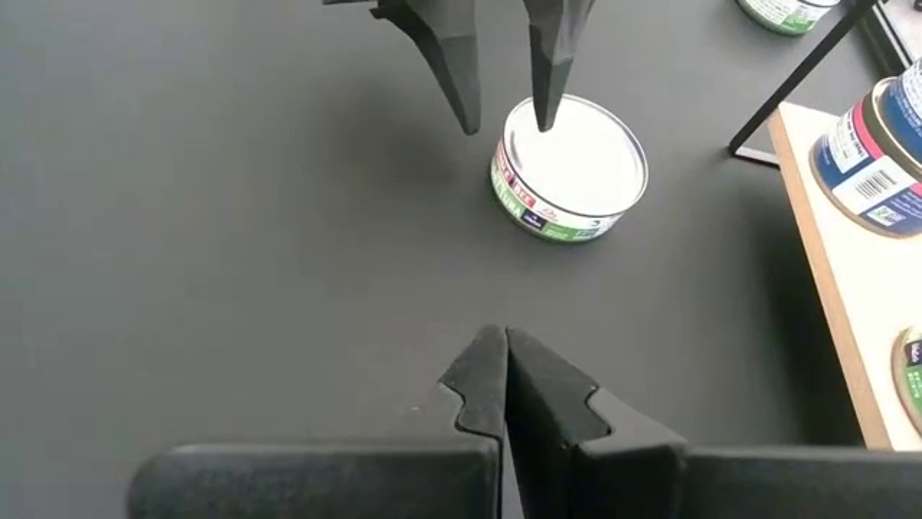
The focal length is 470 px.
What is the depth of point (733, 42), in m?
0.413
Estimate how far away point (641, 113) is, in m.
0.335
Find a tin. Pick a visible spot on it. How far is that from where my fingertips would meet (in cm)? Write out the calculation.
Where the fingertips would meet: at (510, 341), depth ≈ 10.9 cm
Tin: at (568, 172), depth ≈ 24.4 cm
Forward = object depth - fingertip depth = 24.4 - 10.9 = 13.5 cm
Right of the fingertips ≈ 4.3 cm
Down from the fingertips ≈ -6.5 cm
Distance = sqrt(forward^2 + right^2 + down^2) = sqrt(13.5^2 + 4.3^2 + (-6.5)^2) = 15.6 cm
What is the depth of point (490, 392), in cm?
7.0
